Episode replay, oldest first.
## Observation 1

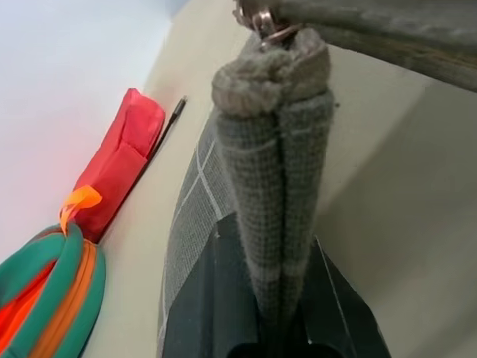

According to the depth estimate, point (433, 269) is 101 mm from the camera.
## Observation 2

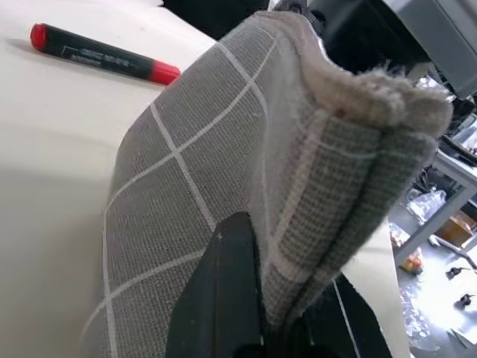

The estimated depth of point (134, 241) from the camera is 121 mm.
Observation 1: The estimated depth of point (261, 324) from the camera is 62 mm.
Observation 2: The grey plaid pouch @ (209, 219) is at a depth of 104 mm.
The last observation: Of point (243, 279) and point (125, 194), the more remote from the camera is point (125, 194).
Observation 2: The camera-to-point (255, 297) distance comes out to 61 mm.
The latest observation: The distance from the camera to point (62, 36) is 289 mm.
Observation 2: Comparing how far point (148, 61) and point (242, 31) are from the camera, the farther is point (148, 61).
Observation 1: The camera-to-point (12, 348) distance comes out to 329 mm.
